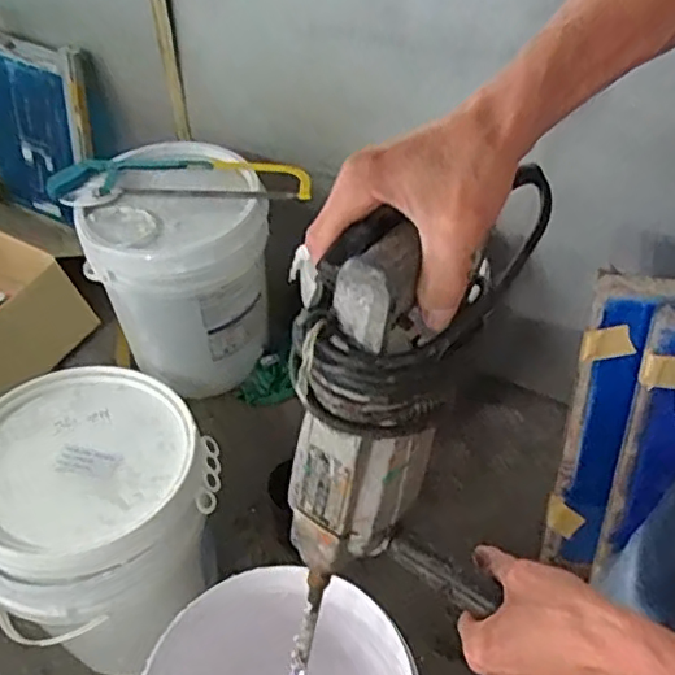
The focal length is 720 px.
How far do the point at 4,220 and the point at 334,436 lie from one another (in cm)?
159.9

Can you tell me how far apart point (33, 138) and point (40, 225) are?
0.221m

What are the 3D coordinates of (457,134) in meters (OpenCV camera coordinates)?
(0.059, -0.100, 0.357)

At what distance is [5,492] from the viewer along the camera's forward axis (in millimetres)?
893

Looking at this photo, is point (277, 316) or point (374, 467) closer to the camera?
point (374, 467)

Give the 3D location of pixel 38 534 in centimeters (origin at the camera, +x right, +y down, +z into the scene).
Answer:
(-35.2, 23.1, 84.9)

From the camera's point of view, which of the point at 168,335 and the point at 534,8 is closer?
the point at 534,8

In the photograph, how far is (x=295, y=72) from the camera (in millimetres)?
1176

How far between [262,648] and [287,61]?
2.920 ft

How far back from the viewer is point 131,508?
2.901ft

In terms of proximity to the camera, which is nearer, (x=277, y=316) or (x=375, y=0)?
(x=375, y=0)

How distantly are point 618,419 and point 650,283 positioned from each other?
8.37 inches

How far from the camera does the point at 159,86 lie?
136.4 cm

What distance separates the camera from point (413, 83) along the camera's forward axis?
1.100 metres

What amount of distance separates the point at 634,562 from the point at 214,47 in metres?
1.015

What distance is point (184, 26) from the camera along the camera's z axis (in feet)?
4.043

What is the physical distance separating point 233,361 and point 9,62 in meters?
0.841

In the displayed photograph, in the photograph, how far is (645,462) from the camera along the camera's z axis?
3.475 feet

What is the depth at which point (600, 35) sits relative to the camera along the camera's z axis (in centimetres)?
38.2

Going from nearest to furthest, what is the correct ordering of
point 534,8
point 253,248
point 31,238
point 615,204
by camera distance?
point 534,8
point 615,204
point 253,248
point 31,238

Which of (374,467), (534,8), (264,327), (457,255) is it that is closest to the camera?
(457,255)

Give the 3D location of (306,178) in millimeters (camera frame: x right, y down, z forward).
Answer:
(-55, -287, 1301)

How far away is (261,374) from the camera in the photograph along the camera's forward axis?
1563 mm
